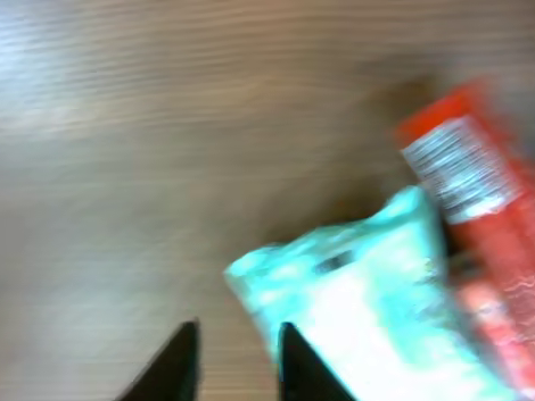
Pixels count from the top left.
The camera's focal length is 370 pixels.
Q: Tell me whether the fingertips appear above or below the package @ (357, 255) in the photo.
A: below
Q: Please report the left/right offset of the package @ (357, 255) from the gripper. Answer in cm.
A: right by 4.4 cm
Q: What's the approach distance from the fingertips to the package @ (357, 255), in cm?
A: approx. 4.5 cm
